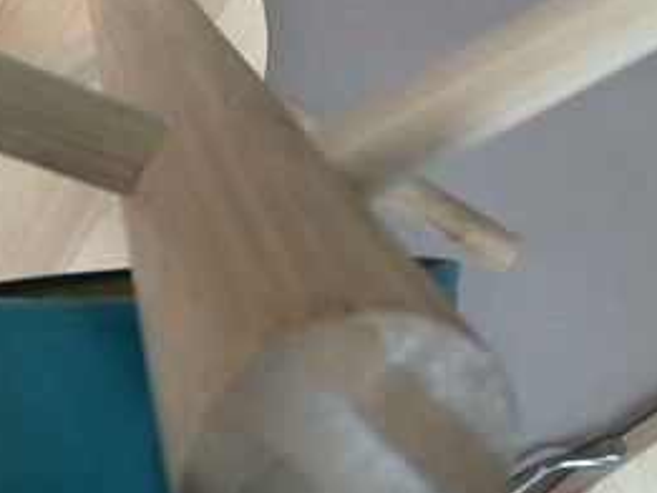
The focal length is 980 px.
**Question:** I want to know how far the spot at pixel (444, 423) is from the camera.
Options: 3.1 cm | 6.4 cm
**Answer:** 6.4 cm

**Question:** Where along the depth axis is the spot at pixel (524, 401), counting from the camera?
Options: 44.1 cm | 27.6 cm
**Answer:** 44.1 cm

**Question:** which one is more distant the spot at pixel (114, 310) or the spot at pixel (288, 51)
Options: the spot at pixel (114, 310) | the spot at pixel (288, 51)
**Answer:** the spot at pixel (288, 51)

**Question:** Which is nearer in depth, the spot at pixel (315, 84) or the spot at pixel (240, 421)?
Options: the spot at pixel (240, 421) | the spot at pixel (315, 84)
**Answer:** the spot at pixel (240, 421)

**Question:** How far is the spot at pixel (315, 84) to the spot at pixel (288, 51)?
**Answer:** 1.7 cm

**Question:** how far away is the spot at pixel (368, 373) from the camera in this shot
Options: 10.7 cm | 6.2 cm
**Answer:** 6.2 cm

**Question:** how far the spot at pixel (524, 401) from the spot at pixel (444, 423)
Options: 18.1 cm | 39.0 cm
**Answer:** 39.0 cm

